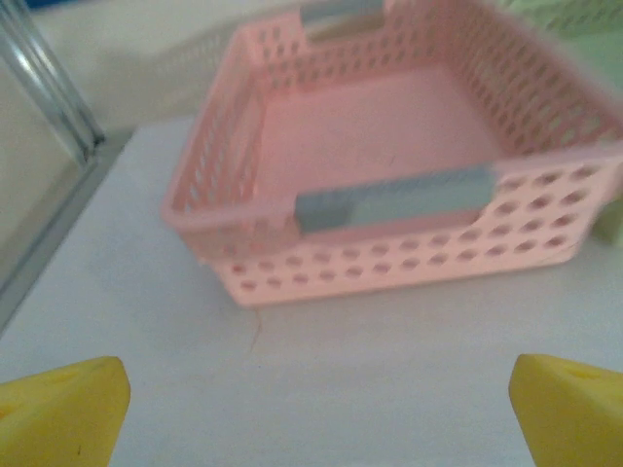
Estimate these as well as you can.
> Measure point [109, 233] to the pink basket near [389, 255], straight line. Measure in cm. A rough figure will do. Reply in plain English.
Measured in 3D, the distance from point [109, 233] to the pink basket near [389, 255] is 24cm.
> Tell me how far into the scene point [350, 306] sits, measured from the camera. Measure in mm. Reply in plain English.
From where the picture was taken, point [350, 306] is about 217mm away.
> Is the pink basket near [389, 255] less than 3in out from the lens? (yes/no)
No
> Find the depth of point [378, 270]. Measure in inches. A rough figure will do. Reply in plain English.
Relative to the camera, point [378, 270] sits at a depth of 8in.
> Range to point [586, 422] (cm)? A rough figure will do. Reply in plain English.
The estimated depth of point [586, 422] from the camera is 7cm.
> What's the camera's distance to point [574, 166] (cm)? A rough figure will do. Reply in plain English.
The estimated depth of point [574, 166] from the camera is 15cm.
